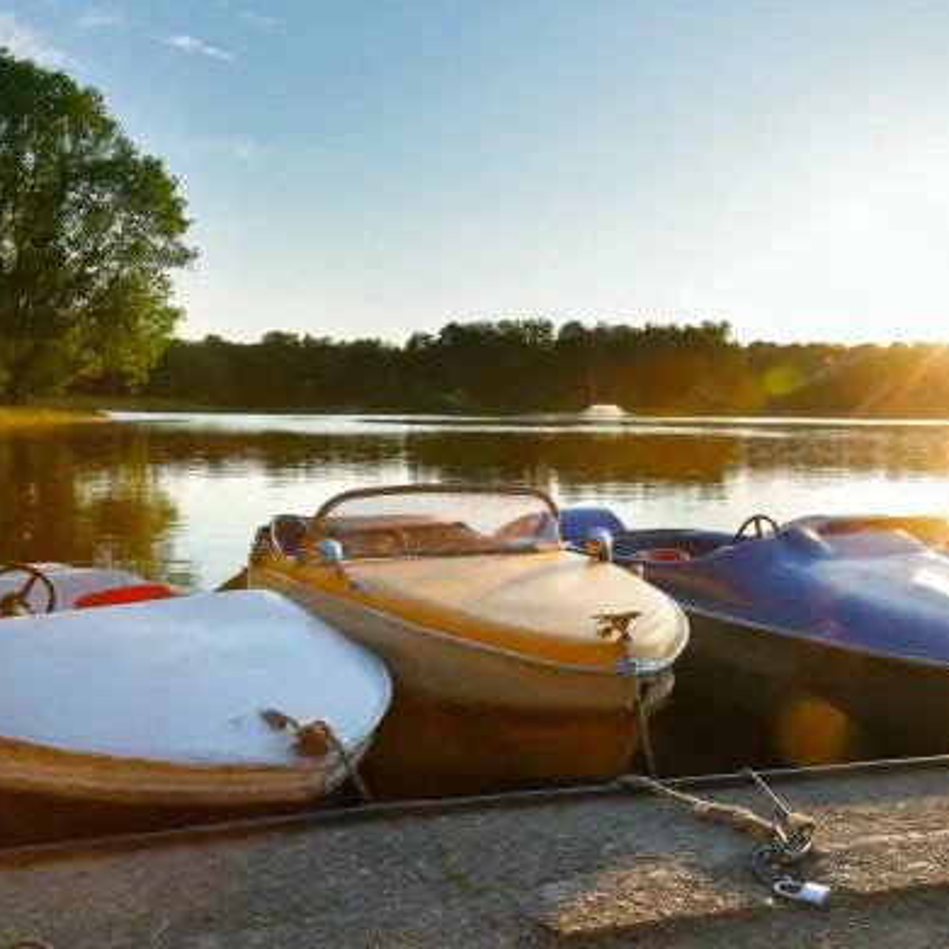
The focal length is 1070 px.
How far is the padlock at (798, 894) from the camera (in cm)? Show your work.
Endpoints: (772, 884), (830, 897)
Actual size: about 20.9 cm
Apparent size = sqrt((830 - 772)^2 + (897 - 884)^2) = 59 px
Depth = focal length * actual size / apparent size = 1070 * 20.9 / 59 = 379.0 cm
